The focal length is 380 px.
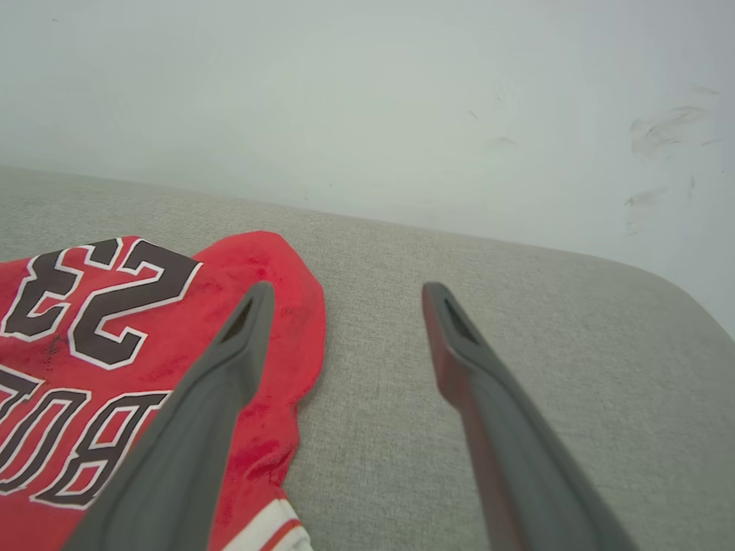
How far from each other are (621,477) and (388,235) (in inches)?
10.66

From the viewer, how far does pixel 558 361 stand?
274 mm

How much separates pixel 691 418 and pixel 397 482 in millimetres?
210

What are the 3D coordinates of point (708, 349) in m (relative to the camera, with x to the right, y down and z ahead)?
(0.284, 0.062, 0.318)

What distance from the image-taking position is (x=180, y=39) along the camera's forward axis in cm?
48.1

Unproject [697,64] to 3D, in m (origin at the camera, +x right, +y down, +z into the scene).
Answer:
(0.383, -0.245, 0.433)

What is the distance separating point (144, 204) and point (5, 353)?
23.5 centimetres

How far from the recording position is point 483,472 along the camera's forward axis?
70mm

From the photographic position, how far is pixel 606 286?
0.372 meters

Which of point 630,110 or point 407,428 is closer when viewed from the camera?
point 407,428

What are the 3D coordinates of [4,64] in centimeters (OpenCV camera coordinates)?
(-56.9, -33.2, 52.2)

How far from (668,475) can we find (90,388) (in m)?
0.323

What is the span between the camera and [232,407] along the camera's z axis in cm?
7.8

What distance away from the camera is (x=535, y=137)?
50.2 cm

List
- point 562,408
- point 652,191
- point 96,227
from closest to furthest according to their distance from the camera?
point 562,408 → point 96,227 → point 652,191

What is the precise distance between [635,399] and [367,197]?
42.2 centimetres

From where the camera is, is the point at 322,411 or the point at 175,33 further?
the point at 175,33

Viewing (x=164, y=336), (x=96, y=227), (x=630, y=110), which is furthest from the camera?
(x=630, y=110)

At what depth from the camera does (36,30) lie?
19.30 inches

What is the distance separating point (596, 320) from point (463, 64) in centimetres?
33.9

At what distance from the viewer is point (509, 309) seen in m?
0.315

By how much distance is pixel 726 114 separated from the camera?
457 mm

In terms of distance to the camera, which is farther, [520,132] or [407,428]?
[520,132]
